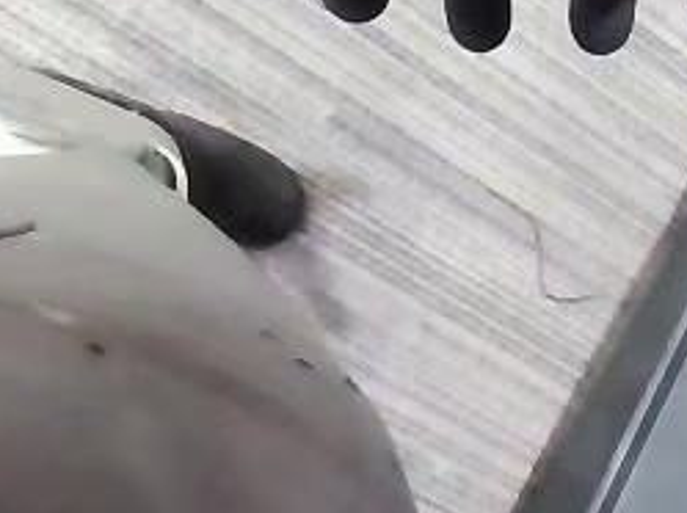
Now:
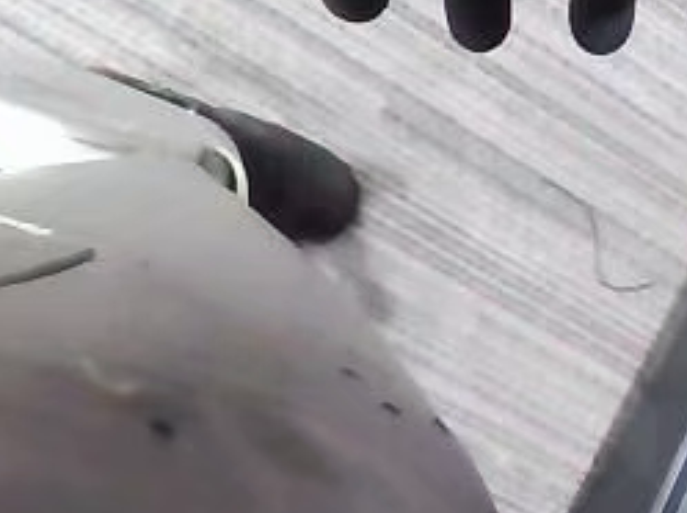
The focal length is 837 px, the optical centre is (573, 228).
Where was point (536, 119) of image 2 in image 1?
[483, 132]
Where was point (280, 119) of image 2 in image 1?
[224, 124]
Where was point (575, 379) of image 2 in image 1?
[516, 388]
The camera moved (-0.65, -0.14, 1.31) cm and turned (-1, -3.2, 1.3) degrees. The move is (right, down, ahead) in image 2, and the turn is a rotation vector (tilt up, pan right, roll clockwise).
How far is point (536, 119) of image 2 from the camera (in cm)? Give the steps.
Same point in image 1: (483, 132)
Lens distortion: small
With the camera's turn undone = (483, 132) rotated by (1, 3.2, -1.3) degrees = (528, 119)
Parallax in x = 528 - 536 = -8 px, too small to triangulate
Estimated depth ≈ 63.2 cm
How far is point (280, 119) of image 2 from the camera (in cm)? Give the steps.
Same point in image 1: (224, 124)
Lens distortion: small
With the camera's turn undone = (224, 124) rotated by (1, 3.2, -1.3) degrees = (275, 119)
Parallax in x = 275 - 280 = -5 px, too small to triangulate
Estimated depth ≈ 57.4 cm
